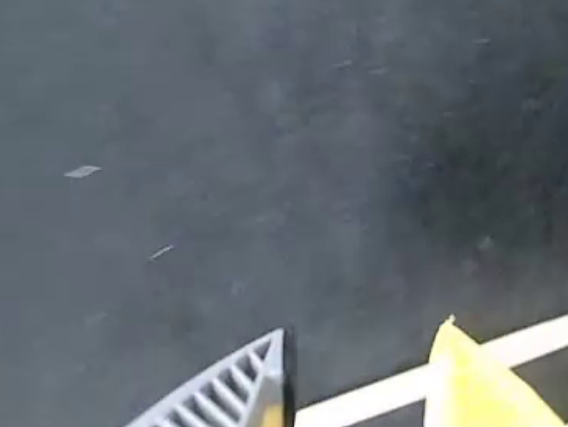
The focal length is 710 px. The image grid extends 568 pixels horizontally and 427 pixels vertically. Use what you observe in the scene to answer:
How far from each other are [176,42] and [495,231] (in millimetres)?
82

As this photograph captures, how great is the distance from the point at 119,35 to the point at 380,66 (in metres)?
0.062

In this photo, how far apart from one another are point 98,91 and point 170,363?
68 mm

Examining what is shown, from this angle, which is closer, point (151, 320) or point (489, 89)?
point (489, 89)

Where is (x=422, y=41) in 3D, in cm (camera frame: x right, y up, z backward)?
(2.9, 3.6, -14.7)

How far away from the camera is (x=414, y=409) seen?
0.160m

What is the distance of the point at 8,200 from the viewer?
0.185 metres

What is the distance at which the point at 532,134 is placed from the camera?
0.143m

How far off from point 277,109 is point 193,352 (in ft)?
0.209

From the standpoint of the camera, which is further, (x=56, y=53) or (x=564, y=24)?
(x=56, y=53)

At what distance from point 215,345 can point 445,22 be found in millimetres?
92

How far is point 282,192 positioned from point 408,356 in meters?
0.047

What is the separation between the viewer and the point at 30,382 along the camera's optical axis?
193 mm

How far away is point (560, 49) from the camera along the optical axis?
0.139 meters

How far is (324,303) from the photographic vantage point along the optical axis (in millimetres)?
163

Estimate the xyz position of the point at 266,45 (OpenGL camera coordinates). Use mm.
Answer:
(-4, 37, -157)

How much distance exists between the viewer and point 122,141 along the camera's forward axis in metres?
0.172

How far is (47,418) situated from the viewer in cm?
19.3

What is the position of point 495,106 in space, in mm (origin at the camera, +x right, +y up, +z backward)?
(44, 22, -144)

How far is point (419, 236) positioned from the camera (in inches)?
6.05
